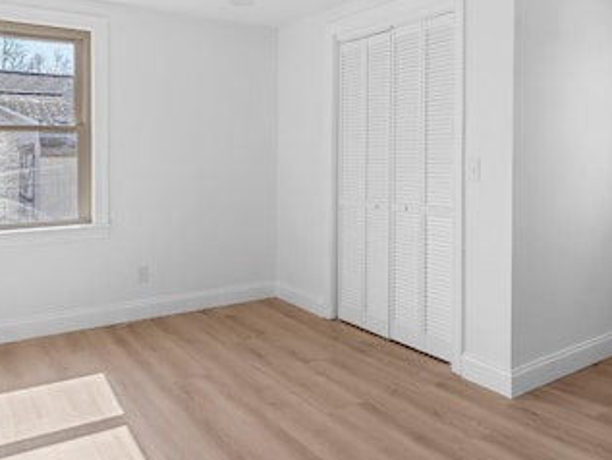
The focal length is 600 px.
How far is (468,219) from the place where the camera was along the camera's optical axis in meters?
3.39

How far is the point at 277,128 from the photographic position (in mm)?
5380

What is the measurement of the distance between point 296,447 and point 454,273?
1.35m

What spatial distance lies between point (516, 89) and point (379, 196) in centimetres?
141

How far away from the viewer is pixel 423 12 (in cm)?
362

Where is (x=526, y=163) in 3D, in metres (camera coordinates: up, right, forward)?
(0.36, 1.20, 3.12)

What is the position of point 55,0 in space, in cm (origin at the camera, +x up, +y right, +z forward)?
(164, -176, 441)

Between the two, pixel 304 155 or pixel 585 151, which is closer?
pixel 585 151

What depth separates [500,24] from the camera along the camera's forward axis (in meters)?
3.06

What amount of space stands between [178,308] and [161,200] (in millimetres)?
881

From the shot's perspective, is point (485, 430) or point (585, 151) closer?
point (485, 430)

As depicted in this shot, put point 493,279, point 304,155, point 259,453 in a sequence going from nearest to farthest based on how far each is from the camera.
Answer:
point 259,453 < point 493,279 < point 304,155

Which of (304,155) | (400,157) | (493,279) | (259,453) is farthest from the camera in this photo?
(304,155)

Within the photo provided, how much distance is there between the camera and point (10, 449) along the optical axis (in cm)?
295

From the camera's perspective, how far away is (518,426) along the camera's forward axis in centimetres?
284

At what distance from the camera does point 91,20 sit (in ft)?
14.9

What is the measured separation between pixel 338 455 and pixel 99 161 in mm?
2999

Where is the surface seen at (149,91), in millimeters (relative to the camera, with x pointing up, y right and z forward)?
(1089, -1196, 4809)

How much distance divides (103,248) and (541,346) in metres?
3.23

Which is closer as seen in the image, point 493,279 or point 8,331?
point 493,279

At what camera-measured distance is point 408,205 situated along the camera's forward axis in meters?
3.94

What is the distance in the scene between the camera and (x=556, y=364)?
11.0 feet

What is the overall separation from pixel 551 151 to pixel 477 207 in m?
0.53
